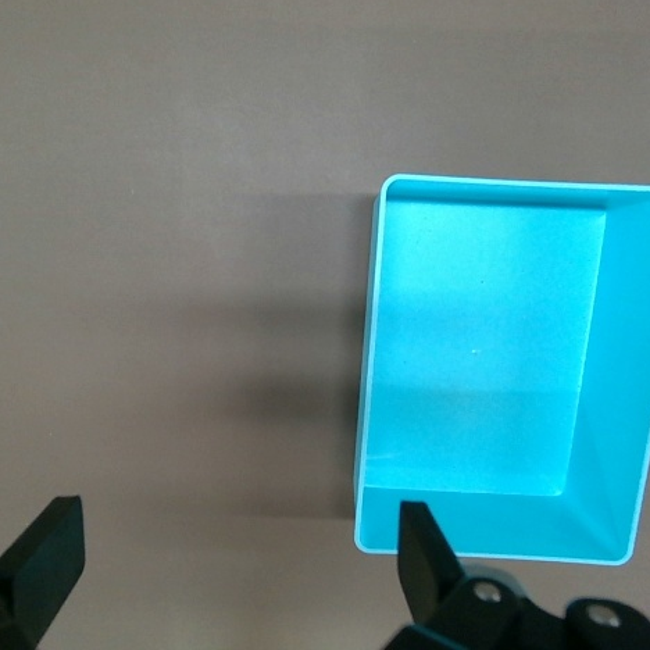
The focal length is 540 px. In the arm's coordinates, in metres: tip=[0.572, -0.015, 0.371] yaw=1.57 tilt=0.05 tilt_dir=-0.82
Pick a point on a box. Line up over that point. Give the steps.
Box: pixel (522, 299)
Spot straight below the gripper: (279, 322)
Error right in the image ≈ 0.239 m
Error up in the image ≈ 0.021 m
Image right, in the arm's axes = (cos(yaw), sin(yaw)) = (cos(1.57), sin(1.57)) = (0.001, 1.000)
Image up, in the arm's axes = (-sin(yaw), cos(yaw)) = (-1.000, 0.001)
Move = error right × image right + error up × image up = 0.239 × (0.001, 1.000) + 0.021 × (-1.000, 0.001) = (-0.021, 0.239) m
Target = tip + move = (0.572, -0.015) + (-0.021, 0.239) = (0.551, 0.224) m
Distance to move = √((-0.021)² + 0.239²) = 0.240 m
Lined up before moving (within 0.02 m)? 0.240 ≥ 0.02, so no
